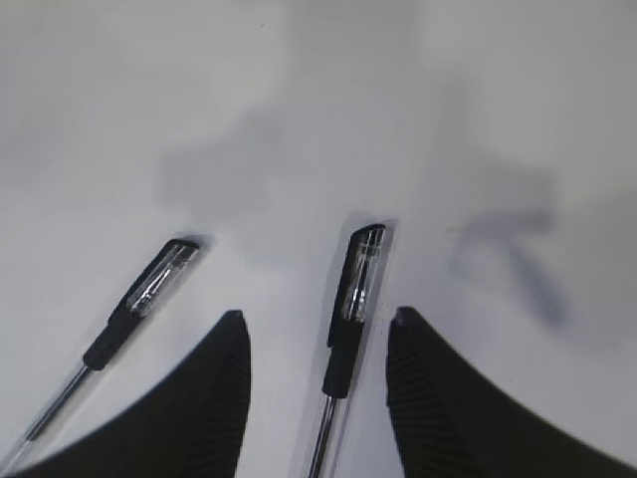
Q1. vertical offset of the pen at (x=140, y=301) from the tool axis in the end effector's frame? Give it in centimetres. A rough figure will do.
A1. down by 4

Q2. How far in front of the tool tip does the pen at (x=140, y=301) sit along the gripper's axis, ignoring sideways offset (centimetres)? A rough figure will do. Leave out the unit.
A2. 7

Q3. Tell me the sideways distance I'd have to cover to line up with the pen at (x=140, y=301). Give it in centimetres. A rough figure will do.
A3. left by 7

